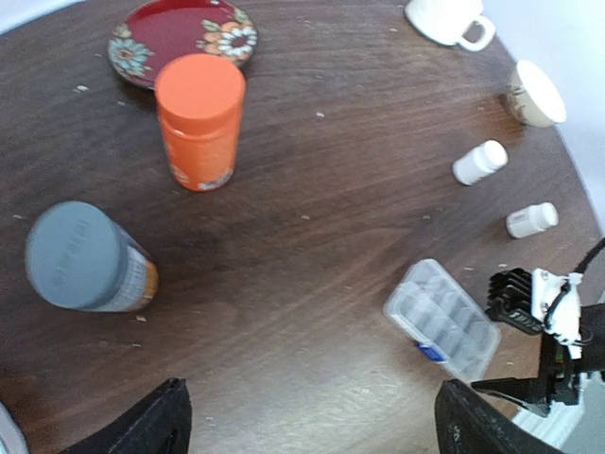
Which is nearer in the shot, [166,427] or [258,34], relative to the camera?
[166,427]

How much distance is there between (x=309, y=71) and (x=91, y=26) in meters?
0.276

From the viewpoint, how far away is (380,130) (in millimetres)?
327

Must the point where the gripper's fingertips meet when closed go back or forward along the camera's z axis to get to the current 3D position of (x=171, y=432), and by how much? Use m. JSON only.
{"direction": "back", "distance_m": 0.017}

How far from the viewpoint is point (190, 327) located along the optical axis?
227 mm

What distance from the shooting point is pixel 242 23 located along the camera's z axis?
29.6cm

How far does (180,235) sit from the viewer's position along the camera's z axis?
0.242m

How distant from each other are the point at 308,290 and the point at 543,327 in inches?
7.28

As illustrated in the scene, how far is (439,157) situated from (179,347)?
0.331 m

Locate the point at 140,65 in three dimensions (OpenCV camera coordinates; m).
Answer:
(-0.172, -0.172, 0.257)

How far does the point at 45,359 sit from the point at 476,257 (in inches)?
17.00

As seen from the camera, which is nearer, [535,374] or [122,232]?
[122,232]

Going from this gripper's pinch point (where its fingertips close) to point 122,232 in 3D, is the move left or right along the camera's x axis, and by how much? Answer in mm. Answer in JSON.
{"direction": "left", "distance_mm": 103}

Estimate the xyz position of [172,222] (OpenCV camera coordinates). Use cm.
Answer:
(-11.3, -1.1, 24.2)

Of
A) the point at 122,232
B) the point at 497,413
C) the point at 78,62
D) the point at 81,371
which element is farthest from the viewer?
the point at 78,62

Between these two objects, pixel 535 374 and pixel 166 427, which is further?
pixel 535 374

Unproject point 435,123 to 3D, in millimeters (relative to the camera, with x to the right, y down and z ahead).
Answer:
(154, -141, 359)

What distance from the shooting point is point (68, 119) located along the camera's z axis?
0.759 feet

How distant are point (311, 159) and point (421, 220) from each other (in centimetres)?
12.7

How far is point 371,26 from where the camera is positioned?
37.8 centimetres

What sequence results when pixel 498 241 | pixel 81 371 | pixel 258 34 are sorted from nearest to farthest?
1. pixel 81 371
2. pixel 258 34
3. pixel 498 241

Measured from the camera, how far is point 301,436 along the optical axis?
22.8 centimetres

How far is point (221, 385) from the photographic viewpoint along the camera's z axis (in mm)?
222

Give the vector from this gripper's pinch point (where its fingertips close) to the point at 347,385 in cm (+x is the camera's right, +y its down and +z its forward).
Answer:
(3.0, 7.4, 15.7)

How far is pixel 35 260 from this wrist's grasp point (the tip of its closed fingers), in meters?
0.141

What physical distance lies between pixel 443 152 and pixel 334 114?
14.1 centimetres

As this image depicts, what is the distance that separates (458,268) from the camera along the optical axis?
31.3 cm
